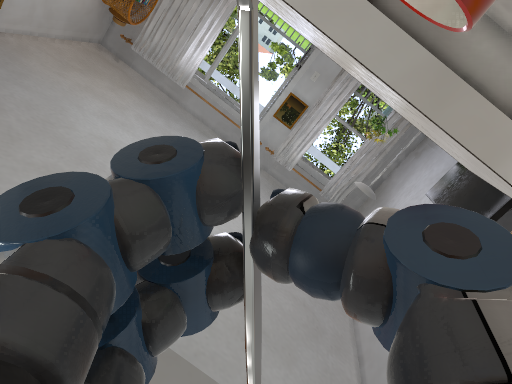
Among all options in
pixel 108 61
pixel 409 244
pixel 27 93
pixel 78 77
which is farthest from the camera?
pixel 108 61

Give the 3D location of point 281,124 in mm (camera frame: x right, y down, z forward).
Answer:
(336, -890, 5066)

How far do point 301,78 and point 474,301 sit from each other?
5036 millimetres

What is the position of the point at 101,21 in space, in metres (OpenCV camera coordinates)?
(-1.925, -2.125, 4.791)

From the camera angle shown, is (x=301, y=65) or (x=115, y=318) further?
(x=301, y=65)

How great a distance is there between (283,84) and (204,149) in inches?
199.33

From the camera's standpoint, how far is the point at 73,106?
128.34 inches

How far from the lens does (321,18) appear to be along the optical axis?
0.46 meters

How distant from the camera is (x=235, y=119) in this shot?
5.14 meters

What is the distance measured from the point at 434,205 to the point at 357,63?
17.80 inches

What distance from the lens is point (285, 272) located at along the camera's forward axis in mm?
92

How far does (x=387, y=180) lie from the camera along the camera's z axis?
499.1 centimetres

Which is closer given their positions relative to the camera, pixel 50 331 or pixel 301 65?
pixel 50 331

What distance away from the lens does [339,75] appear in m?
4.70

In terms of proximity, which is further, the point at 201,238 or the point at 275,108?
the point at 275,108

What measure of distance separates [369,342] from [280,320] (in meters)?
0.80

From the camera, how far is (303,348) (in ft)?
8.57

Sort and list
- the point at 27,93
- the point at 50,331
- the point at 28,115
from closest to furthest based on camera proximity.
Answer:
the point at 50,331, the point at 28,115, the point at 27,93

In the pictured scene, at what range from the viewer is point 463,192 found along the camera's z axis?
9.021ft

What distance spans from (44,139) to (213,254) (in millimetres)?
2922

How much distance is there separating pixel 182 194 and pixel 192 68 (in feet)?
17.01

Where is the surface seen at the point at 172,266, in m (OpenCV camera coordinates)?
(-0.022, 0.020, 0.101)

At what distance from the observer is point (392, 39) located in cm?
45.1
